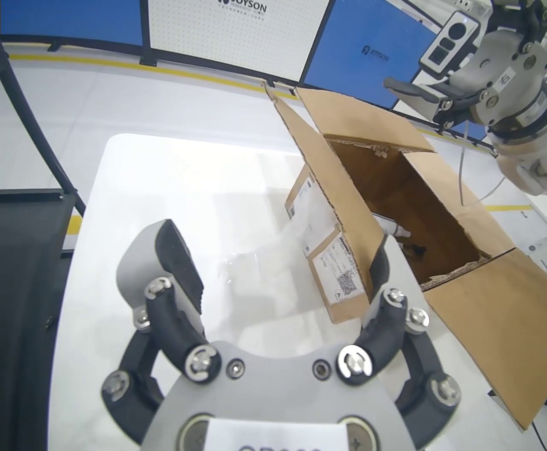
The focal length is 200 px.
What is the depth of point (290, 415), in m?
0.051
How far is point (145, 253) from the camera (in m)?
0.083
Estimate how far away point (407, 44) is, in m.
2.133
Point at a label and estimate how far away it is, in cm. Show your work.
Position in the image: (335, 265)
Edges: (328, 247), (347, 298)
Size in the image = √((347 - 328)² + (298 - 247)²) = 54 px
True size ≈ 7.5 cm
Depth = focal length × true size / size in the image = 200 × 7.5 / 54 = 27.8 cm
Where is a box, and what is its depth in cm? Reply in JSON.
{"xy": [367, 159], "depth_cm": 37.4}
